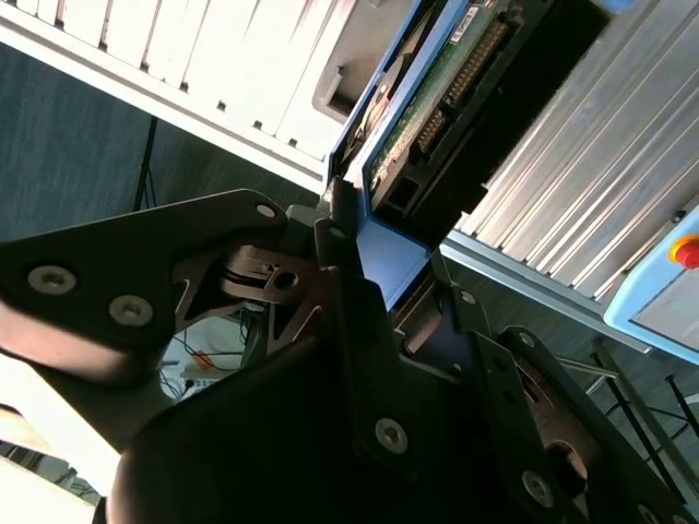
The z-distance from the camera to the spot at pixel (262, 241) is 104 millimeters.
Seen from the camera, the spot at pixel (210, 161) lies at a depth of 1283 millimeters.
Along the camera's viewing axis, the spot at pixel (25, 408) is 70 millimeters out.
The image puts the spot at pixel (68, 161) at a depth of 1288 millimeters.
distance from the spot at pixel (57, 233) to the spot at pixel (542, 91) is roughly 108 millimeters
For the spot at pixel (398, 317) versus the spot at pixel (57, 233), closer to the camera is the spot at pixel (57, 233).
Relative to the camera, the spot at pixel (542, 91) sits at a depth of 103 millimeters.
